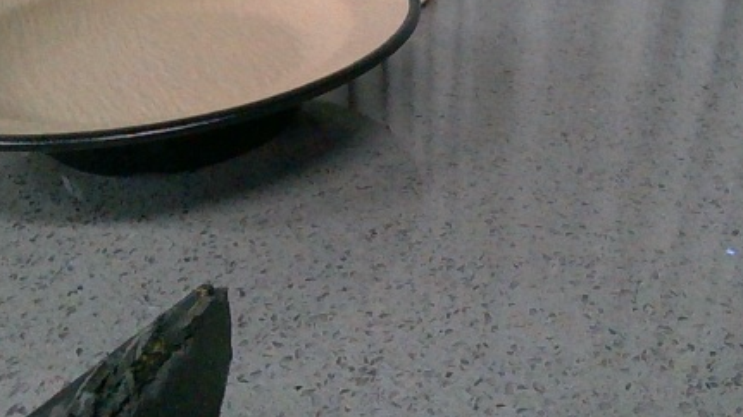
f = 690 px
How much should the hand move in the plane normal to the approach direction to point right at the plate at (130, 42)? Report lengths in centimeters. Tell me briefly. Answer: It's 15.9 cm to the left and 5.0 cm down.
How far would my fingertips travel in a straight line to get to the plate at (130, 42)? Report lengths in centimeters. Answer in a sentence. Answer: The straight-line distance between the gripper tips and the plate at (130, 42) is 29.1 cm.
